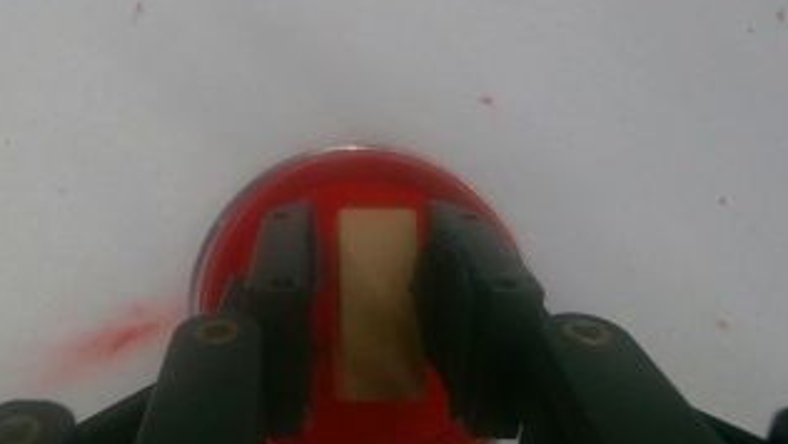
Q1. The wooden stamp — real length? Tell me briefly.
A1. In the real world, the longest dimension of the wooden stamp is about 3.3 centimetres.

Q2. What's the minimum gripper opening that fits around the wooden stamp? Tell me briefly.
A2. Width-wise, the wooden stamp comes in at 1.3 centimetres.

